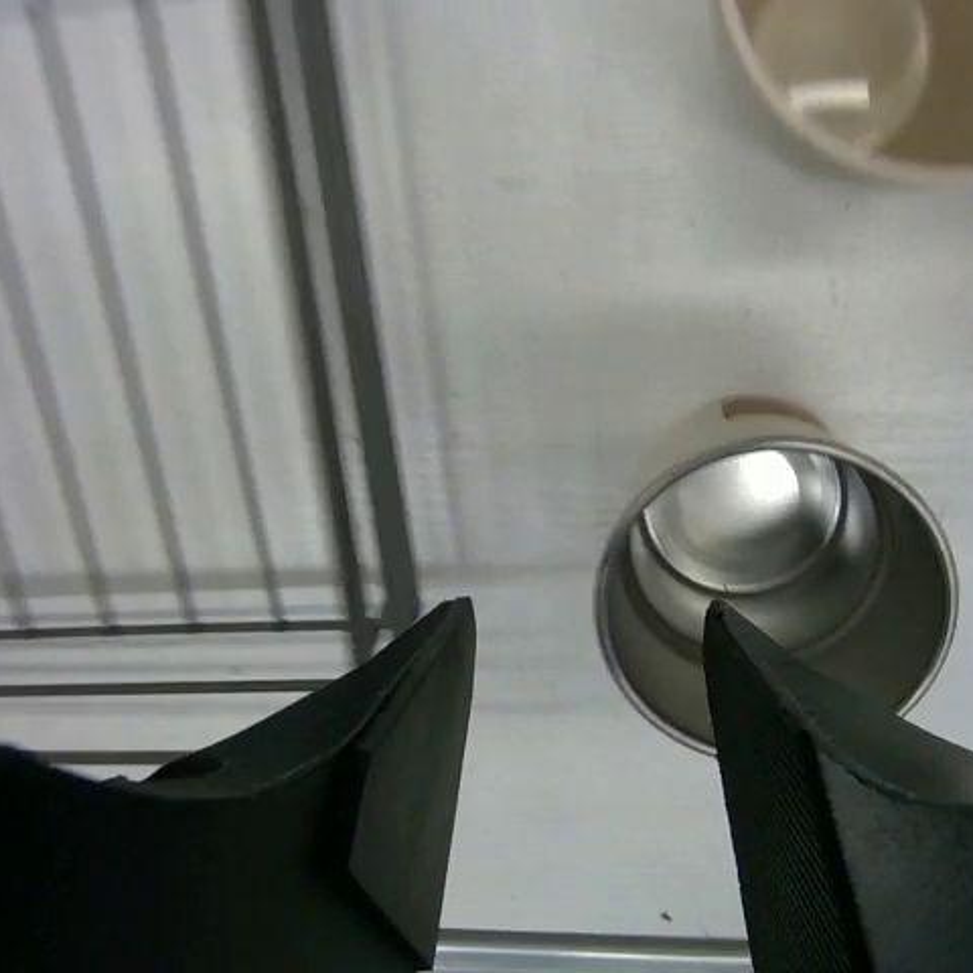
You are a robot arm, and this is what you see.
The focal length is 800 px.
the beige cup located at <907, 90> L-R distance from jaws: right: 3.3in
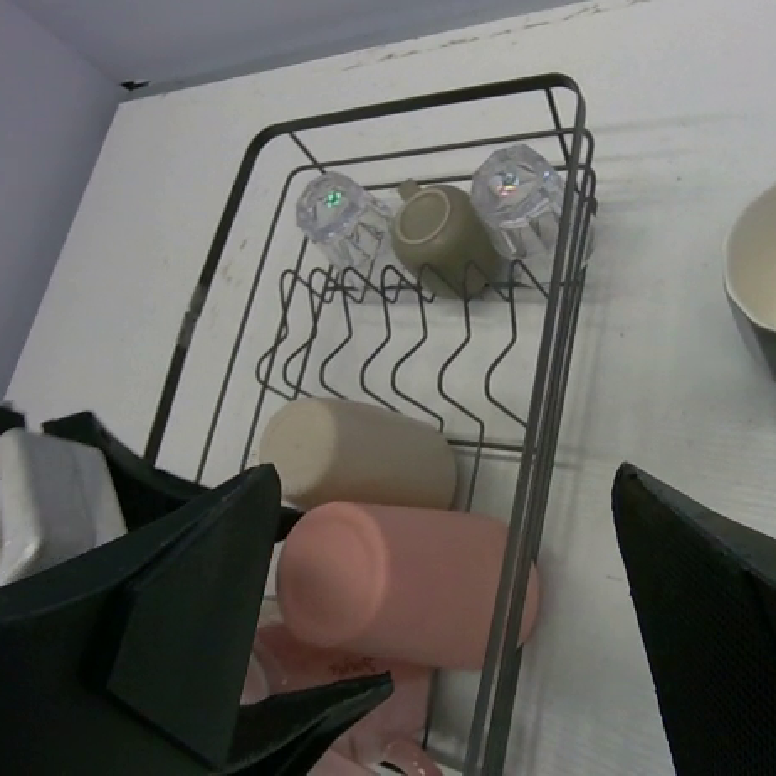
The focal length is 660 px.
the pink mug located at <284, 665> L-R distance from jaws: left: 2.9in
